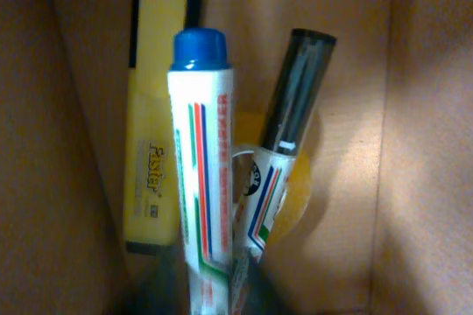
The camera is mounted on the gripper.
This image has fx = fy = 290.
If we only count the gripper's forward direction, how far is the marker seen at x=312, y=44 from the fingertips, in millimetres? 7 millimetres
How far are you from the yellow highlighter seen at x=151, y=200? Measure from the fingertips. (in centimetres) 4.2 centimetres
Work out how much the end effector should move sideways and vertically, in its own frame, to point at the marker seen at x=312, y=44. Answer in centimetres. 2.7 centimetres to the right / 6.7 centimetres up
